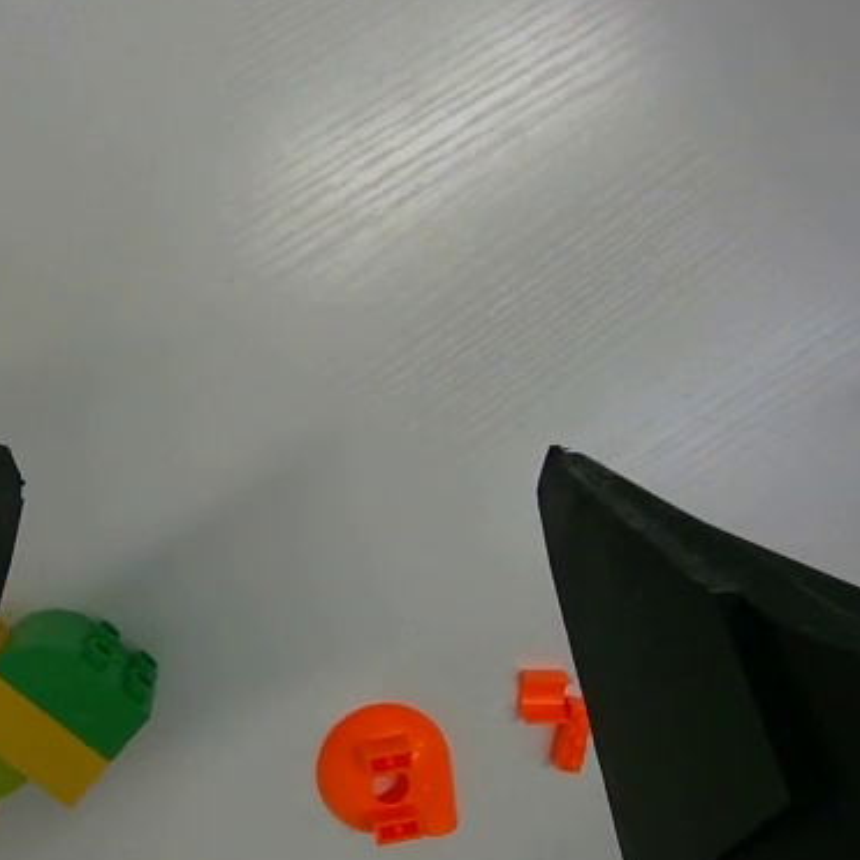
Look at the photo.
Q1. How wide do my fingers need to spread to hold the small orange-red lego at (383, 761)? In m, please.
A1. about 0.047 m

